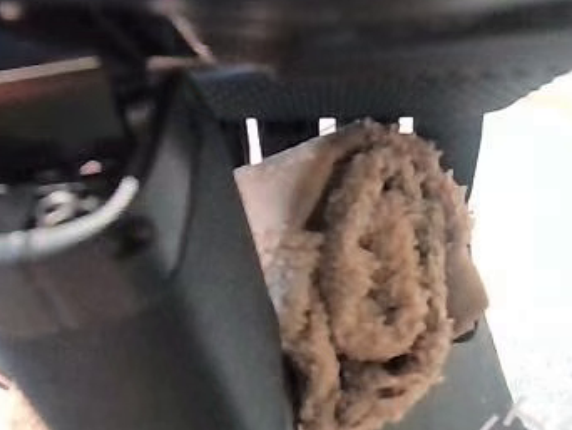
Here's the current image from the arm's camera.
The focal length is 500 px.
Next: the surface at <564, 253> or the surface at <300, 181>, which is closer to the camera? Reply in plain English.
It's the surface at <300, 181>.
closer to camera: the surface at <552, 286> or the surface at <166, 360>? Reply in plain English.
That would be the surface at <166, 360>.
What depth does the camera see the surface at <146, 389> at (centimetres)? Reply in plain English.
Roughly 6.1cm from the viewpoint.
